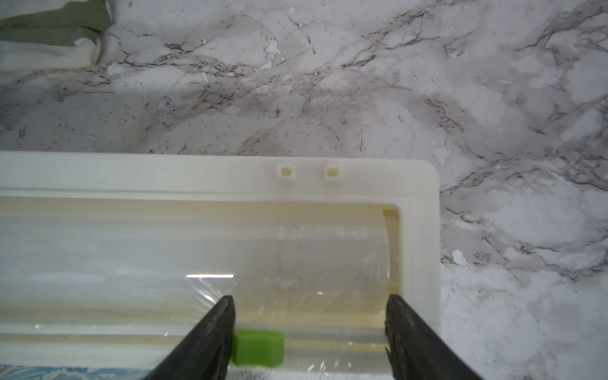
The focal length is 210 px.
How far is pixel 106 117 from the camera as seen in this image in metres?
0.175

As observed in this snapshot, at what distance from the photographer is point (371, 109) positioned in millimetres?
179

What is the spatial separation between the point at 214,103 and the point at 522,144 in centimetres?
26.1

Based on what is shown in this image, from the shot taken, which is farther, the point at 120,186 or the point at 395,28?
the point at 395,28

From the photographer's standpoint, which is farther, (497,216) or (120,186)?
(497,216)

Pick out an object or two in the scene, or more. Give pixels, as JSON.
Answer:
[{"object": "roll", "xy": [164, 256]}]

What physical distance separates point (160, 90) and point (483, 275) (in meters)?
0.301

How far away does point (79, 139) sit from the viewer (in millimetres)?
174

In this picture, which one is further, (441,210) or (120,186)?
(441,210)

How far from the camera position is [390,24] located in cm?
18.3

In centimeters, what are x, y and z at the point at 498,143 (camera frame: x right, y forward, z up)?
(16.2, 17.8, 3.5)

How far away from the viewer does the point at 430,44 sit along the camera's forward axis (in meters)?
0.182

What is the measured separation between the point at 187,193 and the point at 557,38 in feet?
1.022

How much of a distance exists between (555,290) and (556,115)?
136 millimetres

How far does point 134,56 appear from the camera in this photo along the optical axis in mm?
178

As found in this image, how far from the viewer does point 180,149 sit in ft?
0.575

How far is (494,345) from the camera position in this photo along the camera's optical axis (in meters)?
0.171

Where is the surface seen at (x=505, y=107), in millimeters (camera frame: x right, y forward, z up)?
(170, 180, 64)
